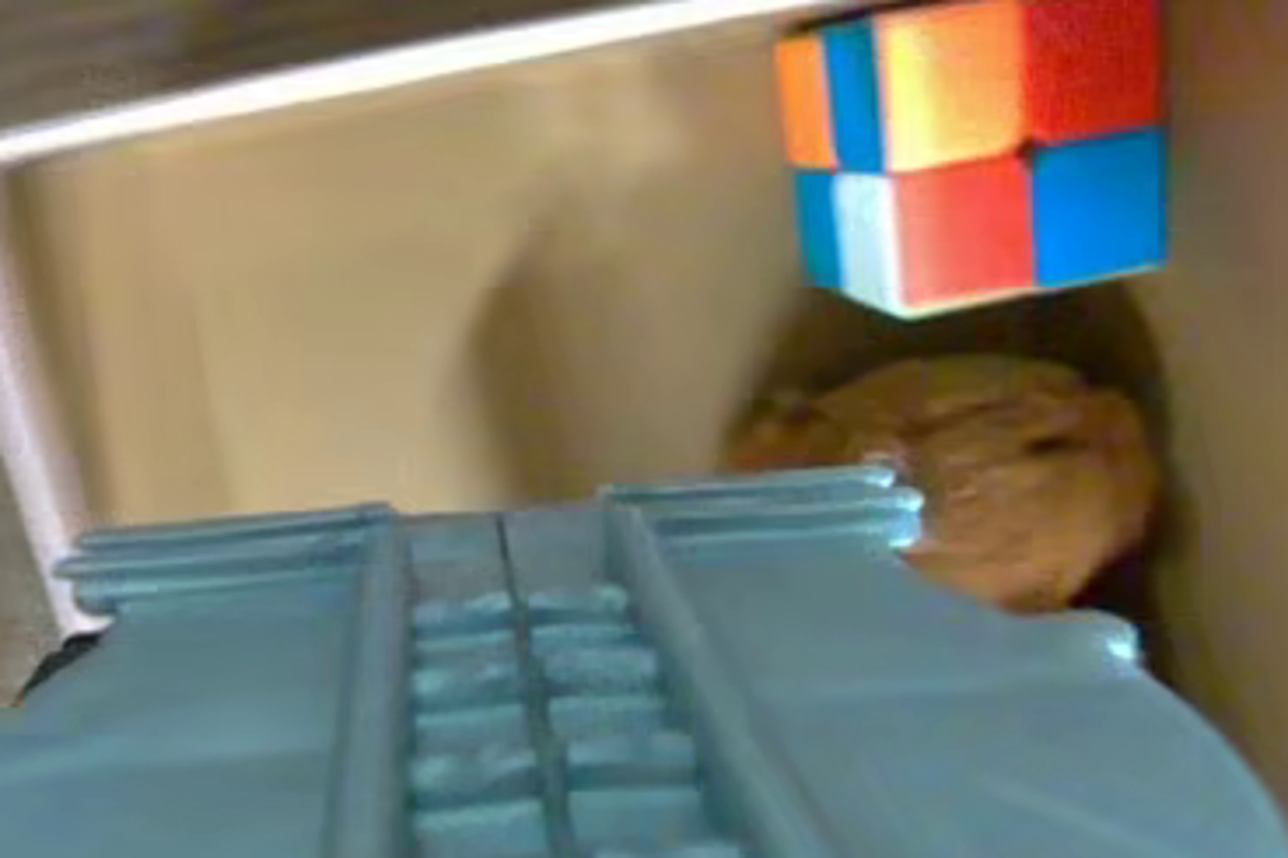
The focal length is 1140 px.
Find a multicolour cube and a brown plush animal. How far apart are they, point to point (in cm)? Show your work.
Multicolour cube: at (974, 103), depth ≈ 18.8 cm
Brown plush animal: at (1023, 450), depth ≈ 19.8 cm
Offset across the image ≈ 5.9 cm
Depth offset = 19.8 − 18.8 = 1.0 cm
Distance = √(offset across the image² + depth offset²) = √(5.9² + 1.0²) = 6.0 cm
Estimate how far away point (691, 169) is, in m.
0.24
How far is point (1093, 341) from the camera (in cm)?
22.6
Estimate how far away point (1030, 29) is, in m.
0.19
